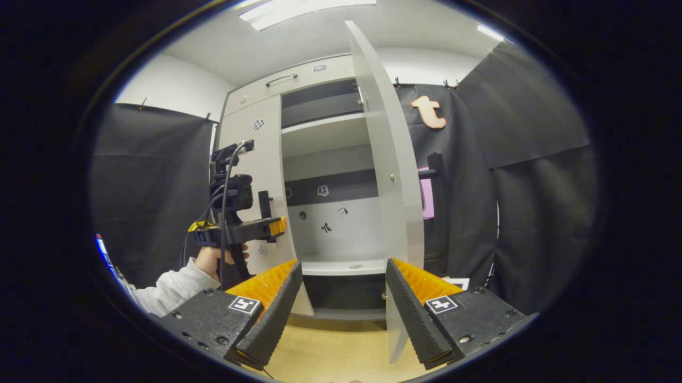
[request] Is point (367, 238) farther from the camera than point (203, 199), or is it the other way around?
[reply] Point (203, 199)
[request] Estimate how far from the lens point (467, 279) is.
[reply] 522 mm
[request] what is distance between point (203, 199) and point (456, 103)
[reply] 1837 mm
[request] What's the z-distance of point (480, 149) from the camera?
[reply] 764 mm
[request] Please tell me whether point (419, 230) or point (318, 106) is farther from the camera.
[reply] Point (318, 106)
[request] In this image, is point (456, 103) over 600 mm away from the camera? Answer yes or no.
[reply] Yes
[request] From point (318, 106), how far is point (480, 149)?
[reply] 973 mm
